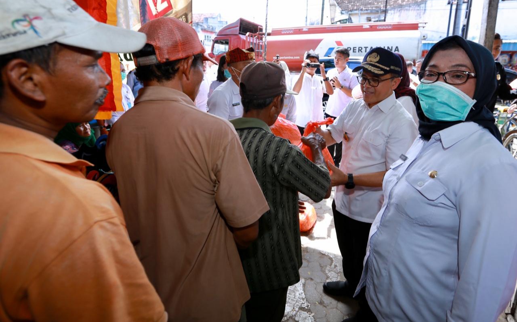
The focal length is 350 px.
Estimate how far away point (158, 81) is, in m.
0.861
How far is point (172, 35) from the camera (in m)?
0.851
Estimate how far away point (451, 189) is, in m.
0.816
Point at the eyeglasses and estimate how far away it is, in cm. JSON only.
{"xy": [446, 76], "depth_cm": 92.4}
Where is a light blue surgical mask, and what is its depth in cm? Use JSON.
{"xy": [443, 102], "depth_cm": 92.2}
